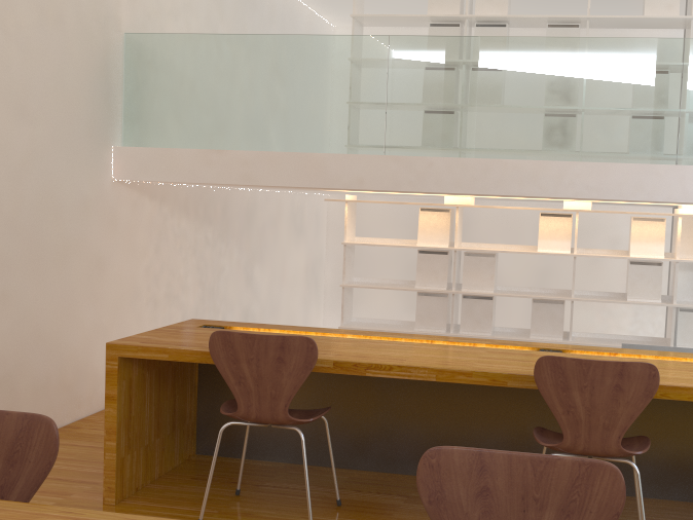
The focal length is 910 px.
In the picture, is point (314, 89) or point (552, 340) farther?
point (552, 340)

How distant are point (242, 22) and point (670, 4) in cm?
379

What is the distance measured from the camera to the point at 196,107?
6.18m

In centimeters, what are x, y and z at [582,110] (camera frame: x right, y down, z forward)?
(146, -92, 555)

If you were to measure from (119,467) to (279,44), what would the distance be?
3.39 m

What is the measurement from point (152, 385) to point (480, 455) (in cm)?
221

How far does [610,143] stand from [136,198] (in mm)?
3290

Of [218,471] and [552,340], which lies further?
[552,340]

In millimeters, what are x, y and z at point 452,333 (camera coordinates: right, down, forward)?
(816, 563, 6942)

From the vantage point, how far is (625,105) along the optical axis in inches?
216

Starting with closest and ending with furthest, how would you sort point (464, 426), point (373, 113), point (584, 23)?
1. point (464, 426)
2. point (373, 113)
3. point (584, 23)

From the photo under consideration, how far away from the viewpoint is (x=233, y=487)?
3662mm

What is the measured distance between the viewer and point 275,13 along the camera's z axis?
9191 mm

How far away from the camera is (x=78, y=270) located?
5.89 metres

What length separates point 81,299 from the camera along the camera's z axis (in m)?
5.94

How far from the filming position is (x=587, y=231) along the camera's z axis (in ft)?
34.9

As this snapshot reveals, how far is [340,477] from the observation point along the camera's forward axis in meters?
3.83

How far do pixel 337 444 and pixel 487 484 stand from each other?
230cm

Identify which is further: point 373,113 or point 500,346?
point 373,113

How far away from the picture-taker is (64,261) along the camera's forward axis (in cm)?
572

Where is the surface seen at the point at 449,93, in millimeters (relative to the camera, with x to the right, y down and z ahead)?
(655, -1057, 5750)

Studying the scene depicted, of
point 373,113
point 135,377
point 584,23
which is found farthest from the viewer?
point 584,23

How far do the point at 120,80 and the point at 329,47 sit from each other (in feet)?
4.79
